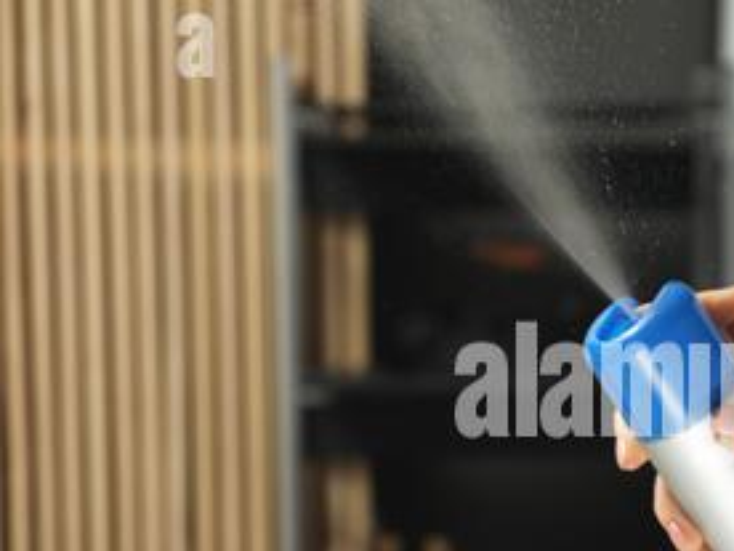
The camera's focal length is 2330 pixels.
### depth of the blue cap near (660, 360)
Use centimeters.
93.9 centimeters

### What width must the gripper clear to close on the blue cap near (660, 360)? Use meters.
0.059 meters

